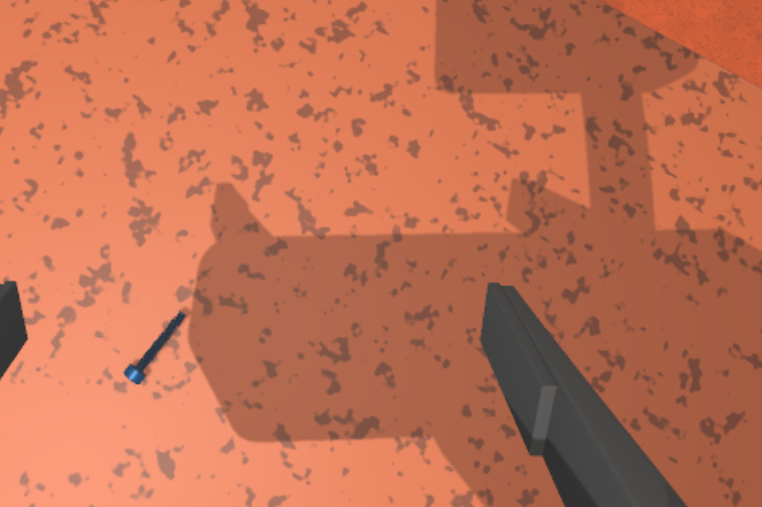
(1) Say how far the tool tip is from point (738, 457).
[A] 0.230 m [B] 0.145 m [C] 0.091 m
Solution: [A] 0.230 m
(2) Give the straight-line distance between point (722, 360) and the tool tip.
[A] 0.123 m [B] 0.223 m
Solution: [B] 0.223 m
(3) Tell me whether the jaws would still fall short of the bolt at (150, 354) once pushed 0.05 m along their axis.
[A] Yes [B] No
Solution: [A] Yes
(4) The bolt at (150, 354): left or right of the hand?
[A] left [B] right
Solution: [A] left
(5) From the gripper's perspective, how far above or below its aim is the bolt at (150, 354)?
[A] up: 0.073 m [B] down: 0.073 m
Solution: [B] down: 0.073 m
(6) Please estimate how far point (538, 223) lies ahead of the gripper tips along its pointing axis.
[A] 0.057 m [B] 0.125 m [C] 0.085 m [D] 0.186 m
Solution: [B] 0.125 m
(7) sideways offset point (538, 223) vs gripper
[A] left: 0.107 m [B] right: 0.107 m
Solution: [B] right: 0.107 m
